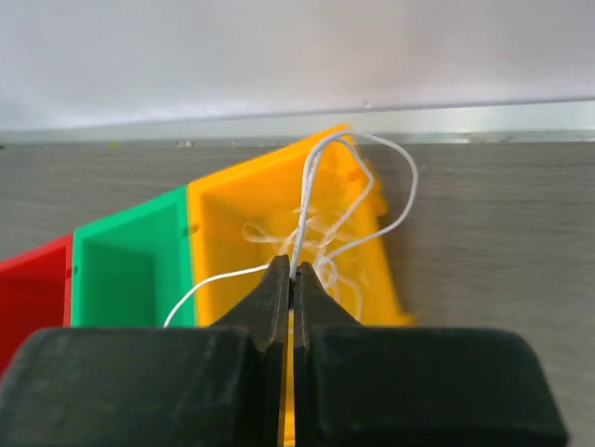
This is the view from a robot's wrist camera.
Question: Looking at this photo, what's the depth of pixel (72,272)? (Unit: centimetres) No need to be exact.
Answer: Maybe 29 centimetres.

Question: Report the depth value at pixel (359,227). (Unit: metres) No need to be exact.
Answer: The depth is 0.20 metres.

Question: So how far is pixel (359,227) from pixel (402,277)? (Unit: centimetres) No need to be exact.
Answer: Best guess: 8 centimetres.

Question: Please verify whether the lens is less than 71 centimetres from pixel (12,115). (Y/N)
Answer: Y

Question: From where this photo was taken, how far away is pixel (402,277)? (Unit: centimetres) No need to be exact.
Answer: The camera is 25 centimetres from pixel (402,277).

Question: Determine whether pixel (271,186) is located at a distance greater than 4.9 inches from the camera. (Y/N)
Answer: Y

